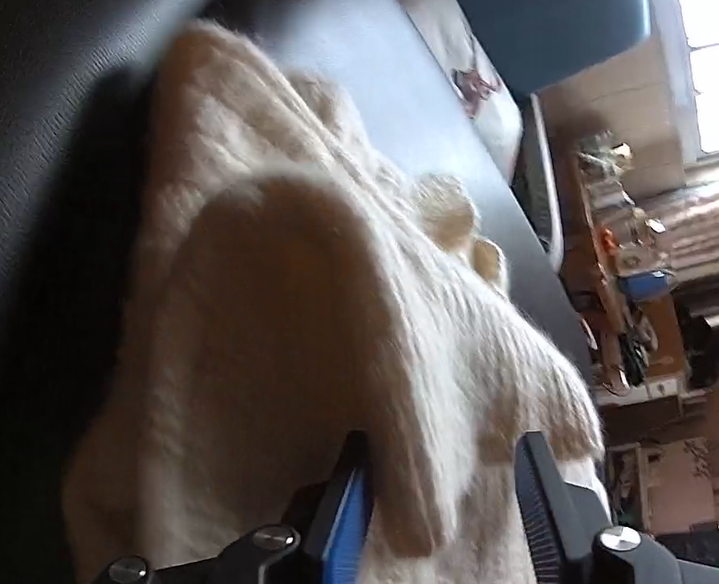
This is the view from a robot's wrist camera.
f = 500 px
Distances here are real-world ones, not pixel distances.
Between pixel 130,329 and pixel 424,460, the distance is 85 mm.
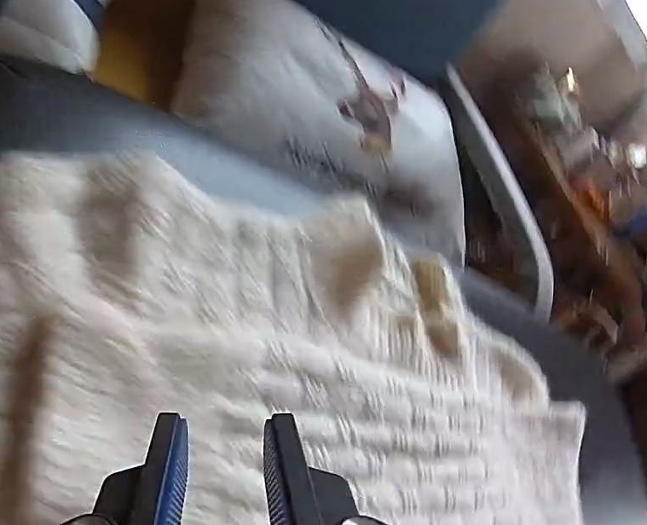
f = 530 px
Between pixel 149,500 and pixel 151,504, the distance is 1 mm.
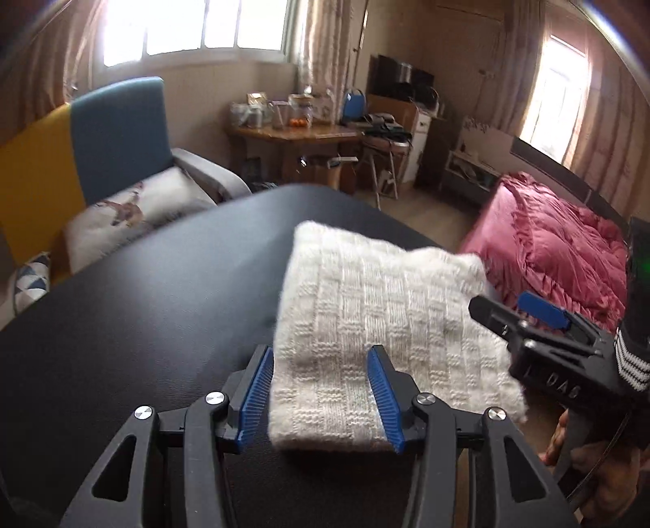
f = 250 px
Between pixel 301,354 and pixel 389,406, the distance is 114 mm.
